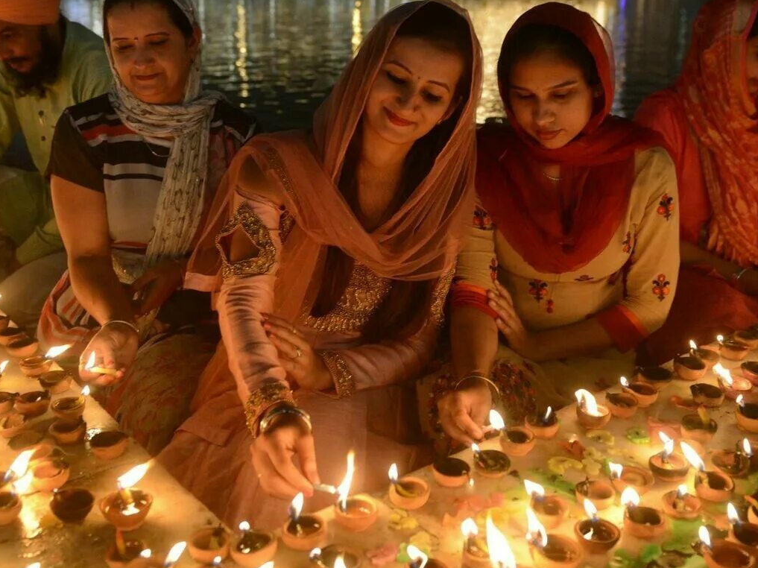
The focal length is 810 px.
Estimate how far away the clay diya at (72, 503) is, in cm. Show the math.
Endpoints: (49, 504), (93, 504)
Actual size ≈ 8.6 cm
Apparent size = 93 - 49 = 44 px
Distance = focal length × actual size / apparent size = 810 × 8.6 / 44 = 158.3 cm
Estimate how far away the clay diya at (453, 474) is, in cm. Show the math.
Endpoints: (432, 470), (470, 470)
Actual size ≈ 8.3 cm
Apparent size = 470 - 432 = 38 px
Distance = focal length × actual size / apparent size = 810 × 8.3 / 38 = 176.9 cm
